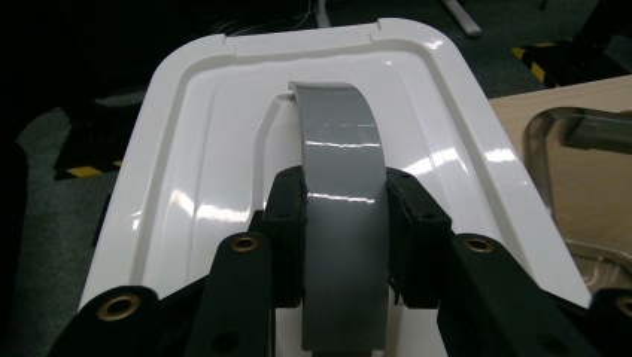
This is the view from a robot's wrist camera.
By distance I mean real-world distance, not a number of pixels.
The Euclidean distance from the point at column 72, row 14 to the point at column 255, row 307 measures 5.5 feet.
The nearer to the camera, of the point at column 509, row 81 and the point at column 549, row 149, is the point at column 549, row 149.
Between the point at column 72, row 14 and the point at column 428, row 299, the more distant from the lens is the point at column 72, row 14.
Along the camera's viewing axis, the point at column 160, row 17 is 4.4 feet out.
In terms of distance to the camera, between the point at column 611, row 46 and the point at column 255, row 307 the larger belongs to the point at column 611, row 46.
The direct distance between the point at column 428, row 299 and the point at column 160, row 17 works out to 5.2 feet.
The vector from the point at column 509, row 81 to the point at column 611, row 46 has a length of 1.7 feet.
